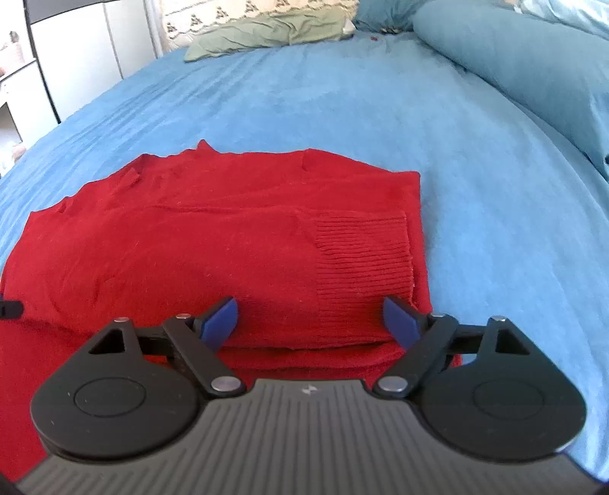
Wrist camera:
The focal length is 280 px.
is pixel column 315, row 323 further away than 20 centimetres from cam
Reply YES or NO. NO
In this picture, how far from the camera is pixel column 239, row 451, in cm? 4 centimetres
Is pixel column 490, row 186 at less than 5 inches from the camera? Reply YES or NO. NO
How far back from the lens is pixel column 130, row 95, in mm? 610 millimetres
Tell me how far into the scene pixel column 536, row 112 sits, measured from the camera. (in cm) 29 centimetres
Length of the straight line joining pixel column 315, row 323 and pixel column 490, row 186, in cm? 19 centimetres
